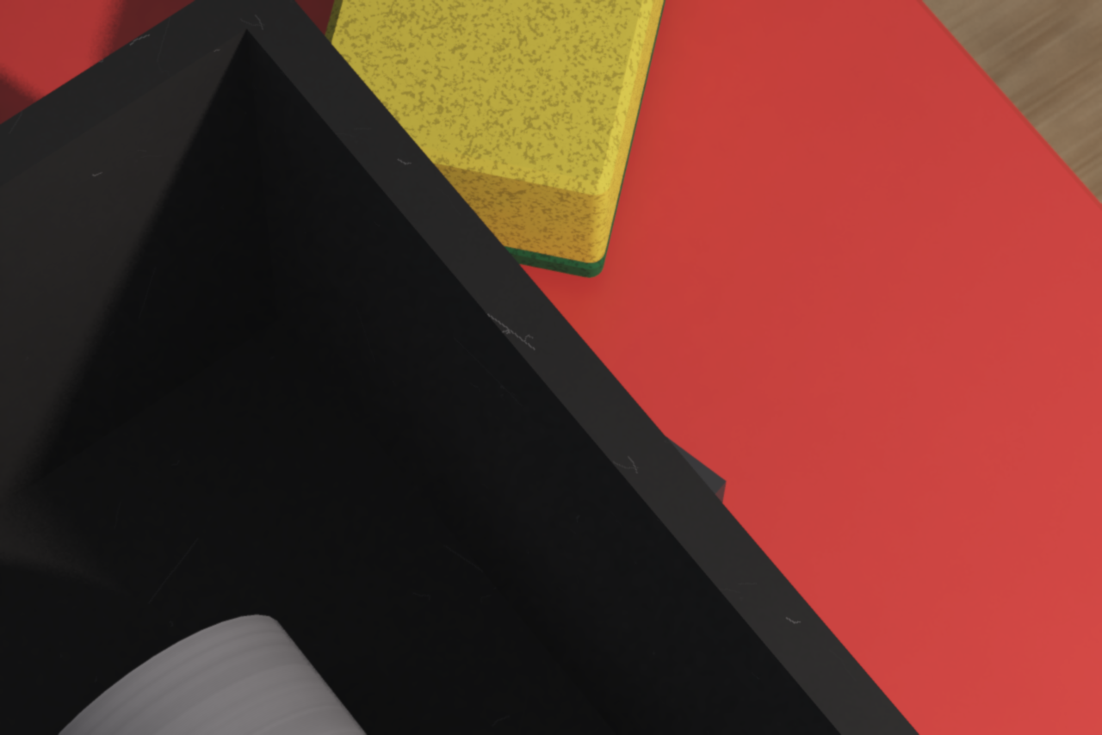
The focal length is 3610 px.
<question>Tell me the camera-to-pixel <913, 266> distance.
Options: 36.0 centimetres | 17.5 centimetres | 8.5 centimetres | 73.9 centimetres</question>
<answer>73.9 centimetres</answer>
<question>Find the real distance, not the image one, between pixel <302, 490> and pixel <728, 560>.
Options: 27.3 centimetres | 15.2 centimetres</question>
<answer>15.2 centimetres</answer>
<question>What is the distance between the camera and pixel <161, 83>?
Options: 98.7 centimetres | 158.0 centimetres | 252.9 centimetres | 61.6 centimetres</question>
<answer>61.6 centimetres</answer>
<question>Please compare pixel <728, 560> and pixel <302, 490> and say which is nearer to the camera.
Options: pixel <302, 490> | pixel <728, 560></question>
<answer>pixel <728, 560></answer>
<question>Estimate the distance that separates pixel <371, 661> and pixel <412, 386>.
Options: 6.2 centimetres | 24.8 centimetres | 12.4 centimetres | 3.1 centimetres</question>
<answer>6.2 centimetres</answer>
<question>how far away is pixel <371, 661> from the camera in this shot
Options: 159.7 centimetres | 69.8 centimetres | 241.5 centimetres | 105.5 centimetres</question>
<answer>69.8 centimetres</answer>
